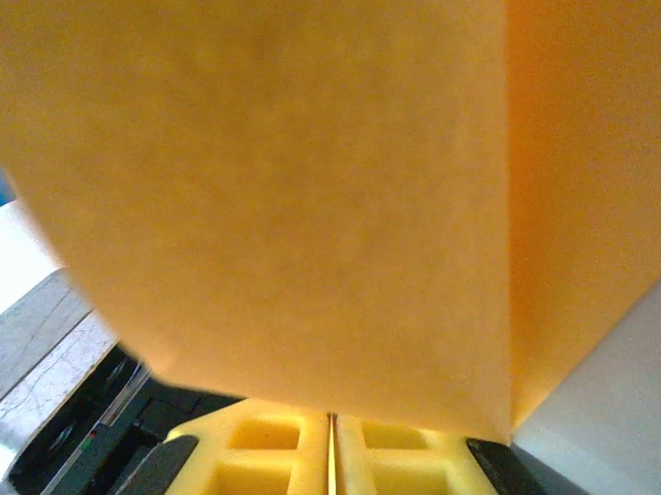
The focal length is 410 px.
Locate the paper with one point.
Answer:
(289, 186)

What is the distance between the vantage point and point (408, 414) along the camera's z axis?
71mm

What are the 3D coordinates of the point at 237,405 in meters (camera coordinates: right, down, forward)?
(-0.017, 0.029, 0.074)

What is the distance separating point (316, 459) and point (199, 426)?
22 mm

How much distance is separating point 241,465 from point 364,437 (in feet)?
0.064

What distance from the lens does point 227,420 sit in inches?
2.71

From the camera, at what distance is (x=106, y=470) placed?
0.129m

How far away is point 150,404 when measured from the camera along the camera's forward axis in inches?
5.55

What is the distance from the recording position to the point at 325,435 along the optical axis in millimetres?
65

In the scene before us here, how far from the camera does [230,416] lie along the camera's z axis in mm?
70

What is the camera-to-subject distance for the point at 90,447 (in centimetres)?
13.3

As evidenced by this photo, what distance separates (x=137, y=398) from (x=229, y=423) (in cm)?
9.2

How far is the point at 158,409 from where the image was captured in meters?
0.140

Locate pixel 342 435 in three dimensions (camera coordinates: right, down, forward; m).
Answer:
(0.002, 0.030, 0.064)
